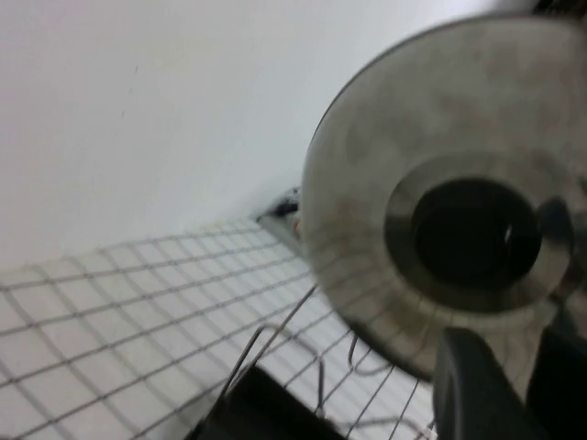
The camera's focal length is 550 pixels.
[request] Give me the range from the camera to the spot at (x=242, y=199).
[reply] Its depth is about 804 mm.
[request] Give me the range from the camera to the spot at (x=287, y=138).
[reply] Its depth is about 789 mm.
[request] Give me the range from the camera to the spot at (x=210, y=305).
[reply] Its depth is about 660 mm.
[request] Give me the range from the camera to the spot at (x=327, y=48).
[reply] Its depth is about 695 mm.
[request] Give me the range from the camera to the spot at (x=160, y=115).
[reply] Its depth is about 502 mm.
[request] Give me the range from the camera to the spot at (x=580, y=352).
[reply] Its depth is about 97 mm.
